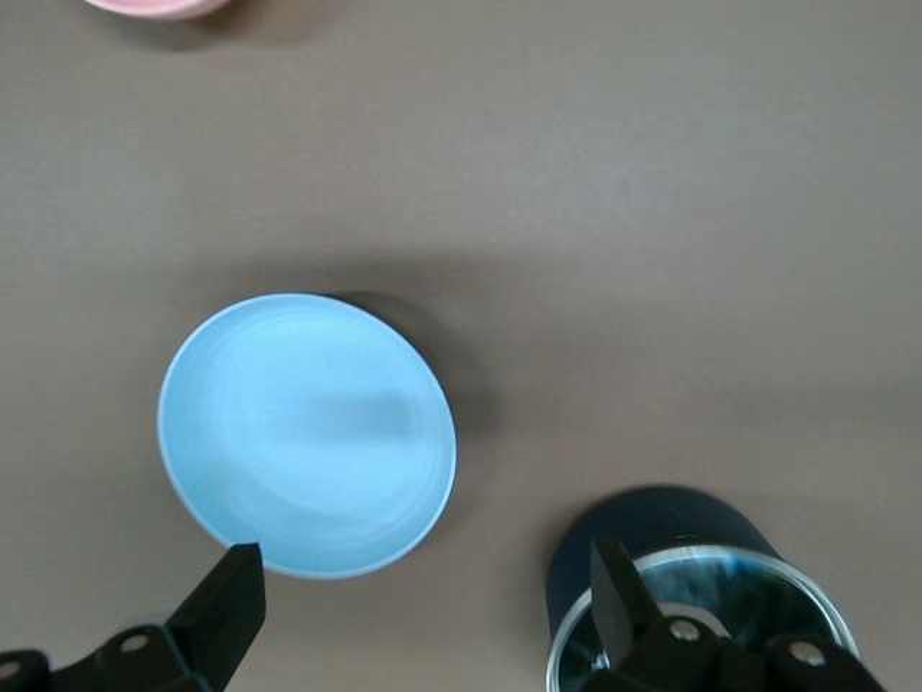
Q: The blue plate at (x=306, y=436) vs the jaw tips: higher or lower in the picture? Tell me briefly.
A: The blue plate at (x=306, y=436) is higher in the picture.
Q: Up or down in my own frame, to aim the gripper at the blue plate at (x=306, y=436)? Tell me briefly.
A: It's down.
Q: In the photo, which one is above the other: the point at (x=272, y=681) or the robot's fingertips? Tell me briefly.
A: The robot's fingertips appear above the point at (x=272, y=681) in the photo.
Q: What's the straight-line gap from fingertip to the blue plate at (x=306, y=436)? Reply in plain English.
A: Distance from the fingertips to the blue plate at (x=306, y=436): 0.243 m.
